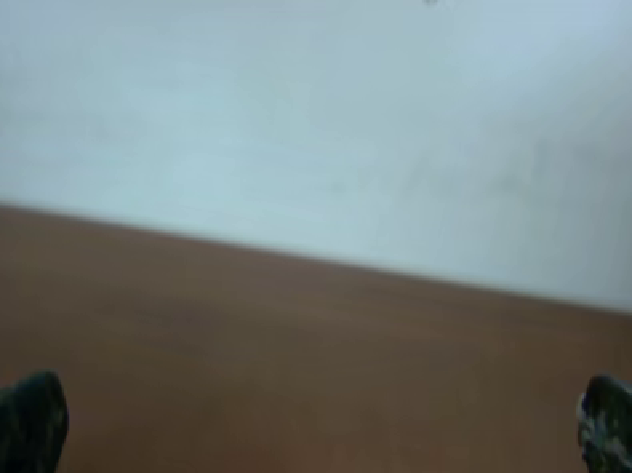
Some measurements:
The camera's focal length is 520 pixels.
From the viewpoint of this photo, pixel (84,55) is sixty-three centimetres away.
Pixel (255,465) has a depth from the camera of thirty-seven centimetres.
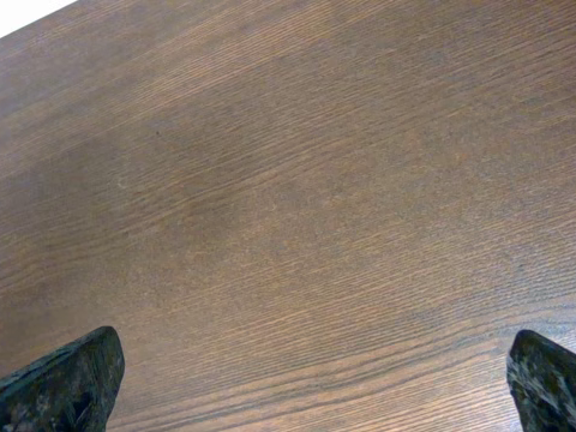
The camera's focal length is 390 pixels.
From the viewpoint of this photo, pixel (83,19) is thirty-eight centimetres away.
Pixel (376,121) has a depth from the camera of thirty centimetres.
